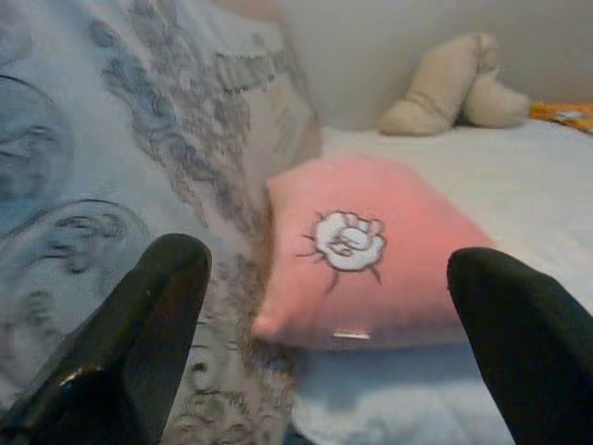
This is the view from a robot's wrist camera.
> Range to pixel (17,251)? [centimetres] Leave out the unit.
20.7
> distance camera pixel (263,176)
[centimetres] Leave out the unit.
64.0
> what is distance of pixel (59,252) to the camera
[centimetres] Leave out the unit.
21.8
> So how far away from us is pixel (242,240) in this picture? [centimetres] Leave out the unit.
44.9
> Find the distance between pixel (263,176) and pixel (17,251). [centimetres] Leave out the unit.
45.3
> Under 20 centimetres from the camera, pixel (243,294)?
No
